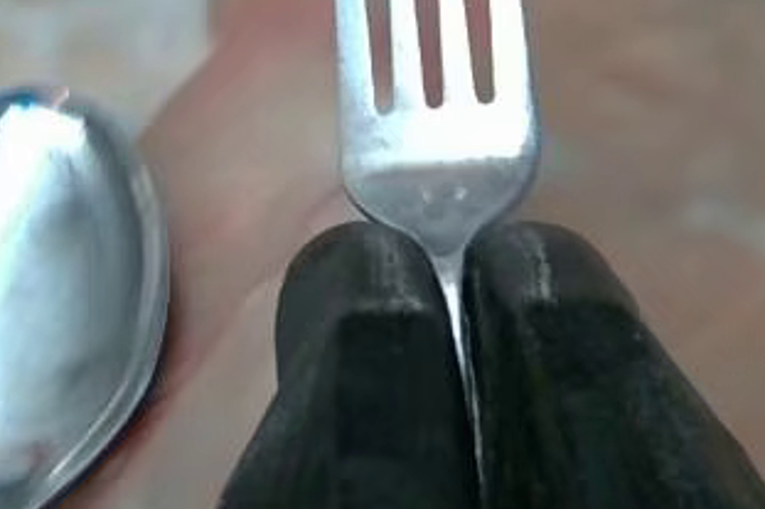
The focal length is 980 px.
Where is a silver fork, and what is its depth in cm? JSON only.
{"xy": [436, 173], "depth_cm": 12.5}
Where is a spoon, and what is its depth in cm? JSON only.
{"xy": [20, 284], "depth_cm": 12.2}
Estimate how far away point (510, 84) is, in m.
0.130
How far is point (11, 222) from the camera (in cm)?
12.4
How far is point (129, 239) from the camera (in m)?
0.134
